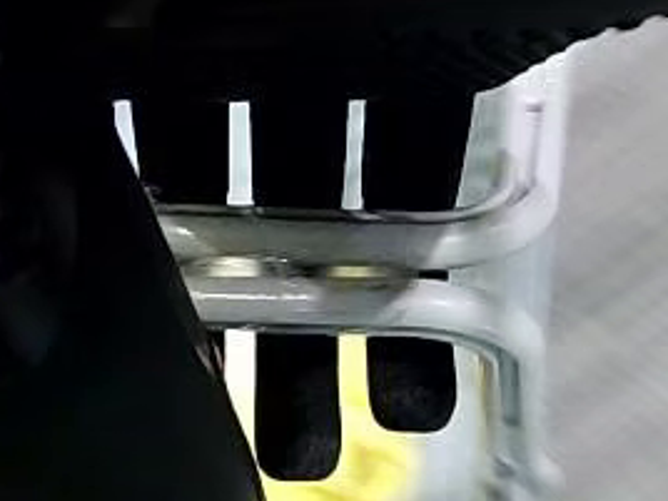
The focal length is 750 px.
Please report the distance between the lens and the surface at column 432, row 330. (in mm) approx. 109 mm
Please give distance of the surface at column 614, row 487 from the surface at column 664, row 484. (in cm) approx. 3.9 cm
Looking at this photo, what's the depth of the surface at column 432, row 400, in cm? approx. 13.0 cm
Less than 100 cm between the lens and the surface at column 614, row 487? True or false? true
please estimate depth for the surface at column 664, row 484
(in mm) approx. 607 mm
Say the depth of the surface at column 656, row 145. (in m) approx. 0.764 m
